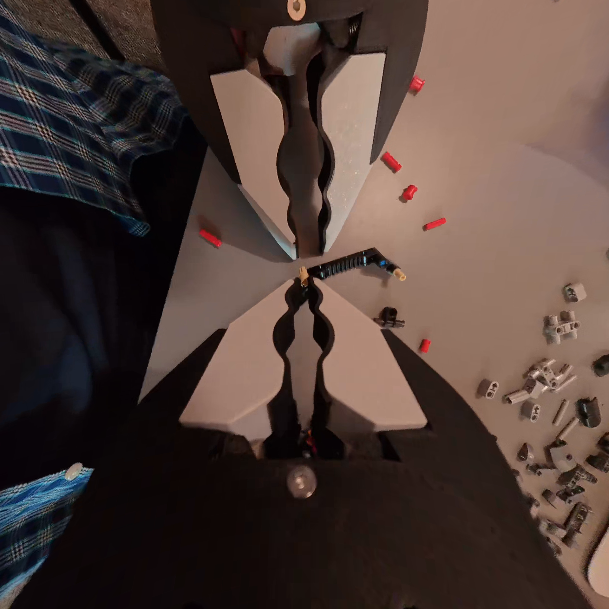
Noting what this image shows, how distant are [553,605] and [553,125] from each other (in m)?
0.286

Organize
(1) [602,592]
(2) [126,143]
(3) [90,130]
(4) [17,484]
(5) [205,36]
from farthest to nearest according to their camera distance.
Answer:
1. (1) [602,592]
2. (2) [126,143]
3. (3) [90,130]
4. (4) [17,484]
5. (5) [205,36]

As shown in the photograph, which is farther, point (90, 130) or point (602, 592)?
point (602, 592)

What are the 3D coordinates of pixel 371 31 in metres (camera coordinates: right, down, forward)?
(0.024, -0.098, 0.092)

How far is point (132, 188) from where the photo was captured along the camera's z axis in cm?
20.2

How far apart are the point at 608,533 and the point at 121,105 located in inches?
22.64

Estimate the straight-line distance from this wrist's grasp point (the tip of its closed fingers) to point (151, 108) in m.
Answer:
0.209

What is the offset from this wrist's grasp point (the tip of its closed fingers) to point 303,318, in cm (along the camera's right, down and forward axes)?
(-0.1, 2.5, 3.3)

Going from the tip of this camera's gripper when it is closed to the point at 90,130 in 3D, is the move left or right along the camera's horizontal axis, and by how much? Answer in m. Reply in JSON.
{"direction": "left", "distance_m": 0.141}

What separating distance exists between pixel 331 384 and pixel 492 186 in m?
0.214

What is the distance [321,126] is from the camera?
11.2 centimetres

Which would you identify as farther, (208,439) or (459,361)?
(459,361)

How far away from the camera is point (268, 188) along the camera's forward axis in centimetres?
12.7

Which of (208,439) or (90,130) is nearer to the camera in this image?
(208,439)

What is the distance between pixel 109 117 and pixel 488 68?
294 mm

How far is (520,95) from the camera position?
0.625 ft

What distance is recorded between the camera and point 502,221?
199 mm

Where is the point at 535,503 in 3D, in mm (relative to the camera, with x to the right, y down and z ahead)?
(197, 170, 218)

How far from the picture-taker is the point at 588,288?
0.214m

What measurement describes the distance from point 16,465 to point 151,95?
0.910 feet

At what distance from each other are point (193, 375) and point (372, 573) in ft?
0.199

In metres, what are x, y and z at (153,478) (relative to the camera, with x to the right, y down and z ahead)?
(-0.031, 0.036, 0.053)

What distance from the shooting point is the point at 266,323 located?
3.80 inches

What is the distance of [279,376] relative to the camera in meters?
0.076

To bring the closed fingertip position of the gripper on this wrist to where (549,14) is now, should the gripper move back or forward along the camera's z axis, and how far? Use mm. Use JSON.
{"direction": "forward", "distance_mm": 35}

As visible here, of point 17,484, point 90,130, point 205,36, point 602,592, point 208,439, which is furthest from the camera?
point 602,592

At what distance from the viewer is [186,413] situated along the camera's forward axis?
0.065 meters
